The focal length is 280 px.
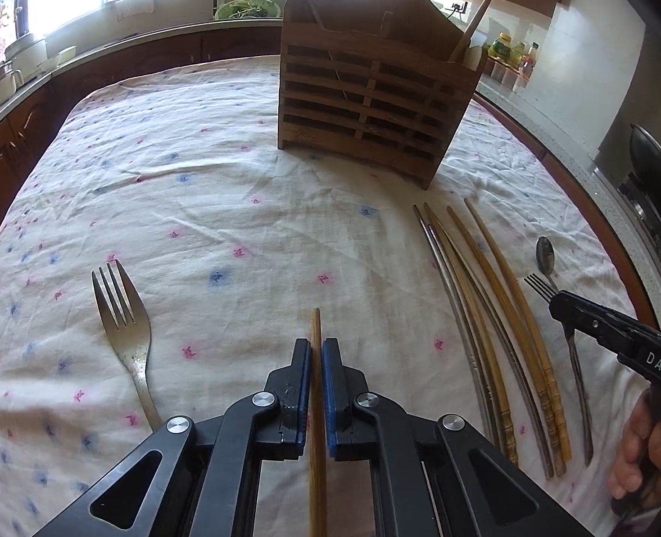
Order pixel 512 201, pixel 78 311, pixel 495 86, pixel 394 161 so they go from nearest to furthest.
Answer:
pixel 78 311
pixel 394 161
pixel 512 201
pixel 495 86

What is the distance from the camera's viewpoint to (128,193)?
0.554 ft

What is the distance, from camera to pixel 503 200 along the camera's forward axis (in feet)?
0.842

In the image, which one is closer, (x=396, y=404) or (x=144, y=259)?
(x=396, y=404)

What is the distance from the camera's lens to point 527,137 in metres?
0.445

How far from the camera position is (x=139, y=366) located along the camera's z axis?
0.349ft

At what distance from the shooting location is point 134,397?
0.097 meters

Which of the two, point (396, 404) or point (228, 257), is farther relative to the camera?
point (228, 257)

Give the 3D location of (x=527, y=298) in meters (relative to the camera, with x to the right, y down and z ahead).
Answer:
(0.158, 0.023, 0.181)

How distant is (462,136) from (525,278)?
0.806ft

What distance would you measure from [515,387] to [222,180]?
0.824 ft

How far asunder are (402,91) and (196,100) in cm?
26.0

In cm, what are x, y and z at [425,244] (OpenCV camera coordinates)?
(6.7, -1.7, 19.0)

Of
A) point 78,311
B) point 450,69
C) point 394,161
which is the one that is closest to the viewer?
point 78,311

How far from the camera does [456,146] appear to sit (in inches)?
12.06

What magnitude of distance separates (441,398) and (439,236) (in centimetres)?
11.6

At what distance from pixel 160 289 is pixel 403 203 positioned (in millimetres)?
182

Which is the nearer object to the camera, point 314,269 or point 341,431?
point 341,431

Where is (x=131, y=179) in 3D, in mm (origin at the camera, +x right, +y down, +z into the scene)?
(-162, -76, 178)

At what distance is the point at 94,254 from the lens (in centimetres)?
13.5

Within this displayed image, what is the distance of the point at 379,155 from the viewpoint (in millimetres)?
220

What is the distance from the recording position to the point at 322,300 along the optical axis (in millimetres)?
149

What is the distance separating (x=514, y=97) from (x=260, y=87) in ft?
2.483
